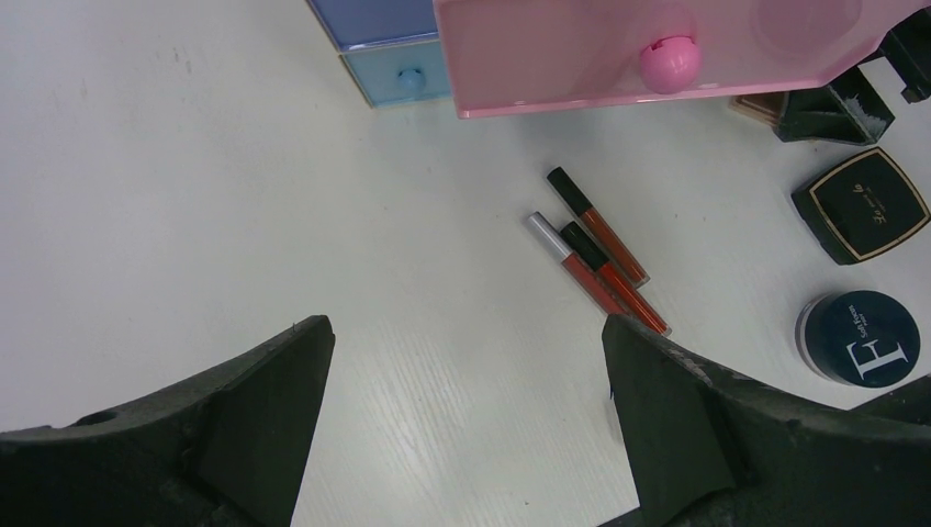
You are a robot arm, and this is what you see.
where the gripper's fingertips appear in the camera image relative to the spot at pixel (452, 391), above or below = above
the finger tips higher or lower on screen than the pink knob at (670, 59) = lower
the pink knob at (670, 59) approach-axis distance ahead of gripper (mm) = 63
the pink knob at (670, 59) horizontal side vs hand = right
